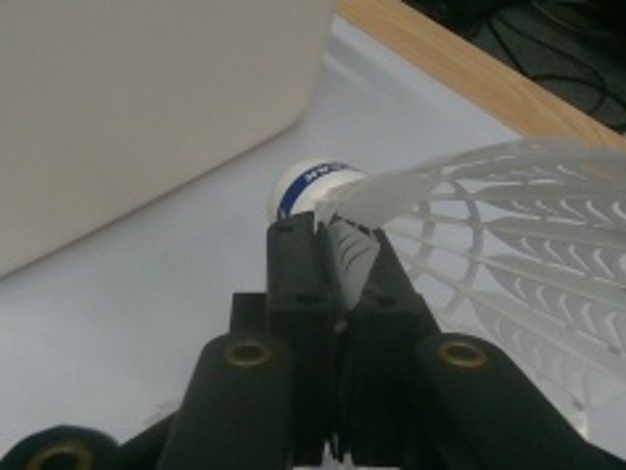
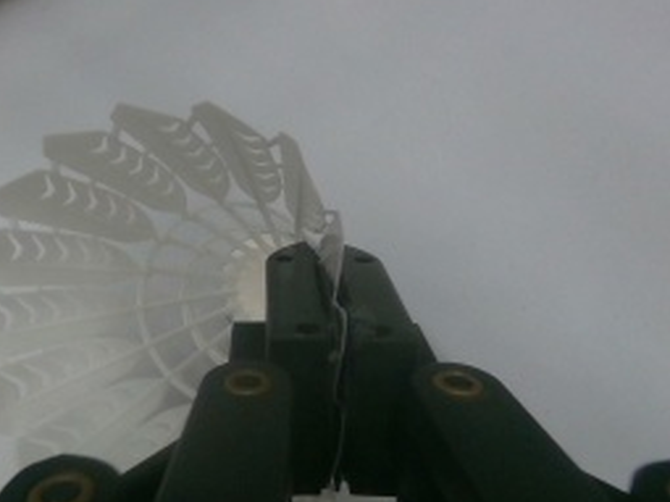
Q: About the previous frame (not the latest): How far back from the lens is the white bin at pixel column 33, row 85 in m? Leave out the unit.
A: 0.189
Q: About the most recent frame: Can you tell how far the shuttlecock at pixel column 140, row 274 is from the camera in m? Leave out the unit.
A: 0.149
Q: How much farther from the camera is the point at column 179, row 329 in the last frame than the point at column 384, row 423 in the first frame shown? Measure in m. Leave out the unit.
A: 0.060
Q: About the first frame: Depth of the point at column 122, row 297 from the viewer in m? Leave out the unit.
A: 0.268
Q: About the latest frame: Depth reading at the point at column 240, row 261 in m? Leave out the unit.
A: 0.159
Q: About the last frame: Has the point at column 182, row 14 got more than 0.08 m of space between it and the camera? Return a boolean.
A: true
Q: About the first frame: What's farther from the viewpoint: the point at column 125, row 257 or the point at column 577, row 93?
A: point at column 577, row 93
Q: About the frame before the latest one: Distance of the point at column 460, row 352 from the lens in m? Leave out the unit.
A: 0.075
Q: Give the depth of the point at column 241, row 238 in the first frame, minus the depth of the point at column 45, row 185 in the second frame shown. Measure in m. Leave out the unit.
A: 0.148
